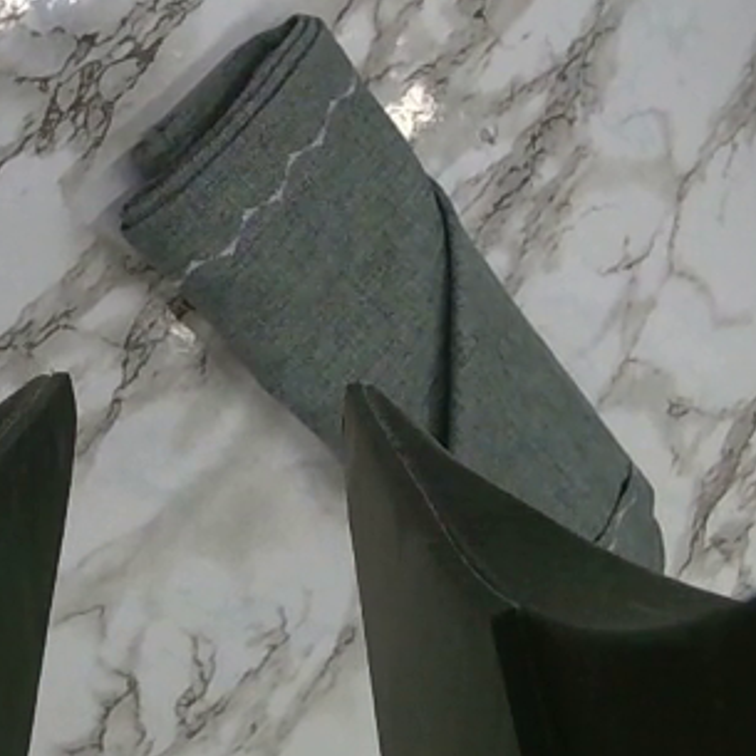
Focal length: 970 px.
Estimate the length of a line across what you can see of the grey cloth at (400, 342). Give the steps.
Actual span ≈ 8.2 cm
Opposite edges: (298, 416), (493, 276)
Span in the image = sqrt((493 - 298)^2 + (416 - 276)^2) = 240 px
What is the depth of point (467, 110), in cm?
34.5
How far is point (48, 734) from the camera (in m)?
0.303
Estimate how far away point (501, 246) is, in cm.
35.8
